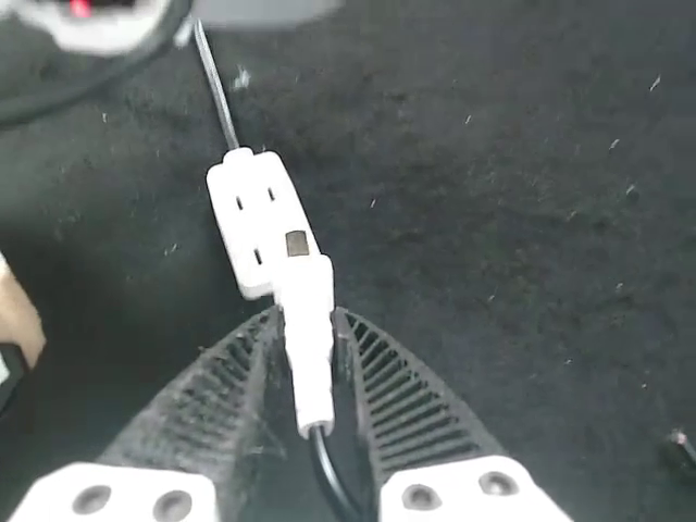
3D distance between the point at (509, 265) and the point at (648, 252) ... 6 centimeters
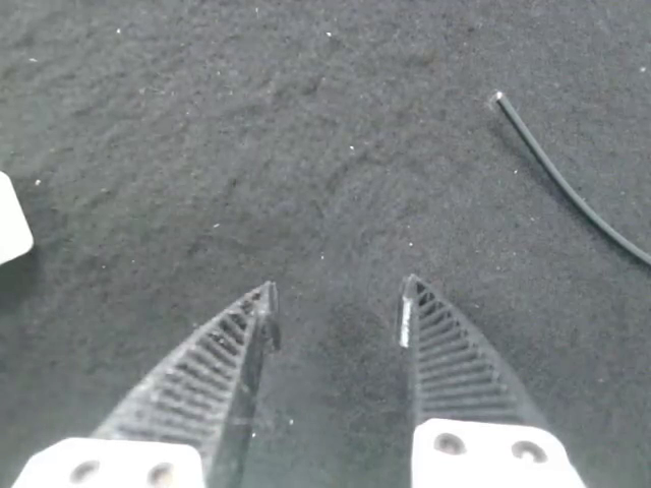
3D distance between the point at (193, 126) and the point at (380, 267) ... 8 centimeters
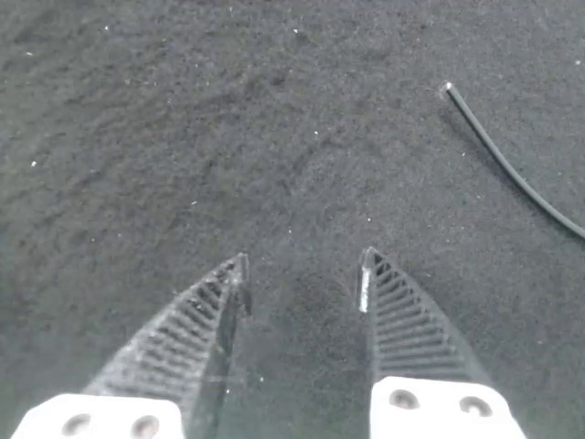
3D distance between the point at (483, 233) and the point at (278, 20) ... 12 centimeters
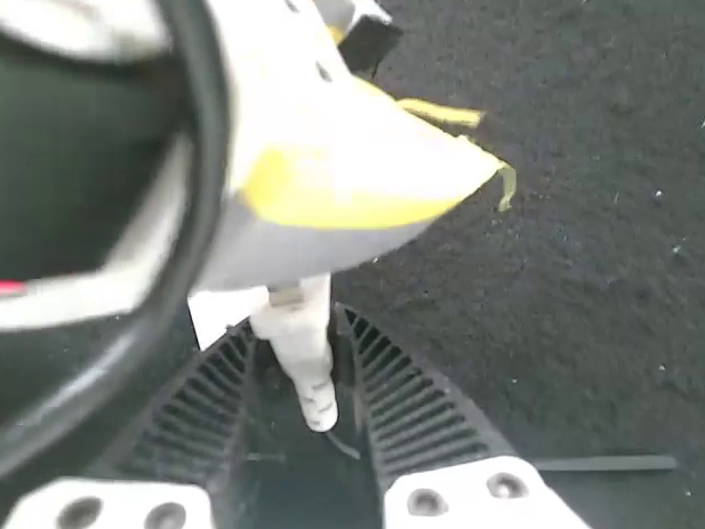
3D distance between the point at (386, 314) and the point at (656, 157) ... 13 centimeters
